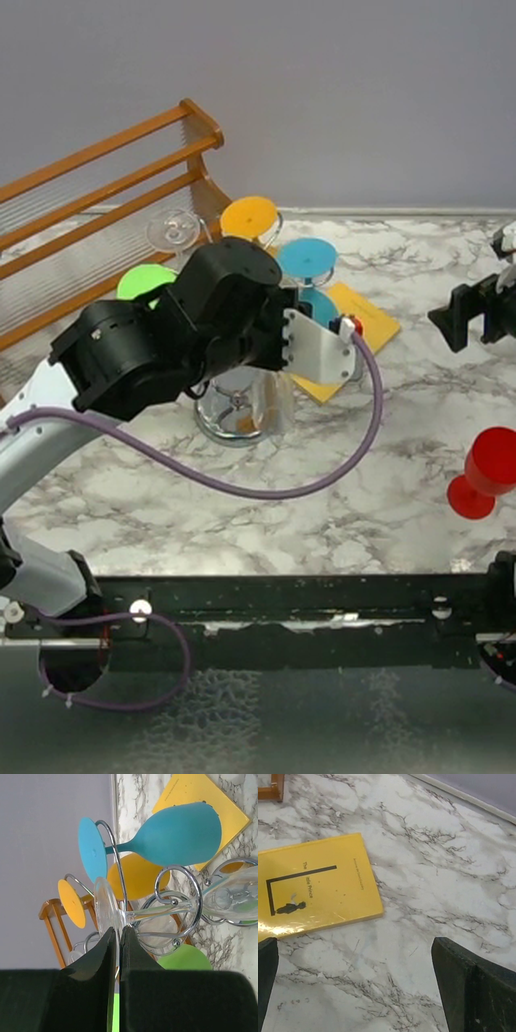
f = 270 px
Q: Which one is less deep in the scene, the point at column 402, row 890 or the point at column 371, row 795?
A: point at column 402, row 890
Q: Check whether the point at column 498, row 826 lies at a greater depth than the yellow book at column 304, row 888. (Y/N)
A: Y.
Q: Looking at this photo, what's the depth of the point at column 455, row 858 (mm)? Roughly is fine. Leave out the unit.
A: 462
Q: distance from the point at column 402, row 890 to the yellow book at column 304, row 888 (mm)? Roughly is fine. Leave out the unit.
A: 152
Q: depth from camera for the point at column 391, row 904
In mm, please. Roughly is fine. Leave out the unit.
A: 416
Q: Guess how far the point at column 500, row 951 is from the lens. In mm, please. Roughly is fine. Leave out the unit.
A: 406
